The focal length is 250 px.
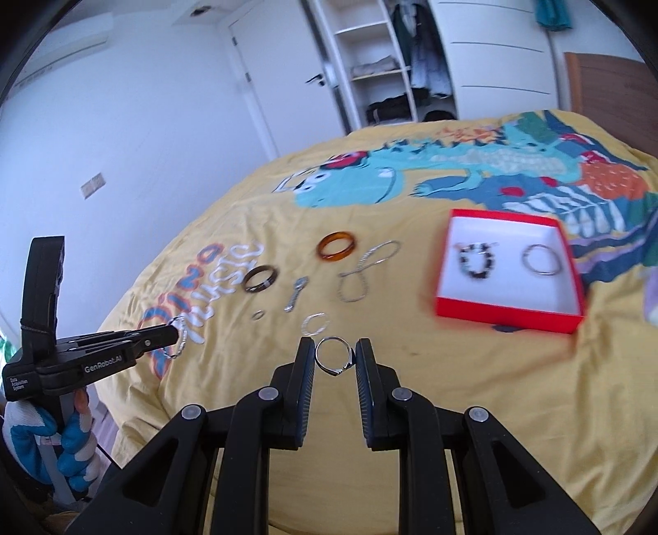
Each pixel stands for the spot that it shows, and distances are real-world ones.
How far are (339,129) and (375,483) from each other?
87.77 inches

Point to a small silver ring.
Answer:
(334, 357)

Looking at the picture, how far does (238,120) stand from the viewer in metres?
1.94

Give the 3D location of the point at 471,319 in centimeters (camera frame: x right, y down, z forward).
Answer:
(16.7, 4.8, 27.8)

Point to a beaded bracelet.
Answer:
(477, 259)

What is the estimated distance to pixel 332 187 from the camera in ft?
2.30

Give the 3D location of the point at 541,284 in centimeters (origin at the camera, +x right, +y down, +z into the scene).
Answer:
(29.6, 0.6, 27.4)

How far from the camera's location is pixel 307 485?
0.19 m

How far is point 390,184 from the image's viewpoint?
24.14 inches

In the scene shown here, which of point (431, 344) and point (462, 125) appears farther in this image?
point (462, 125)

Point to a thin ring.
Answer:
[542,259]

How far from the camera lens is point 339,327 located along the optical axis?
341mm

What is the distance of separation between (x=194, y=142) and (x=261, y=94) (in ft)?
2.83

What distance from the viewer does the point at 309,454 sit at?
0.22 metres

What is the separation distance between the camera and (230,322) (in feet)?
1.32

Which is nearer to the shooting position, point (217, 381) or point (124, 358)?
point (124, 358)

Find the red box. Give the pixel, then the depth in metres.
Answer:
(506, 319), 0.248 metres

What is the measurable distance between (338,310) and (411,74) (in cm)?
161.5

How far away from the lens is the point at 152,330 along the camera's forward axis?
0.18 meters

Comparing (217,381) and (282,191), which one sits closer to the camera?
(217,381)

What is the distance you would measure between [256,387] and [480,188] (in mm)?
587
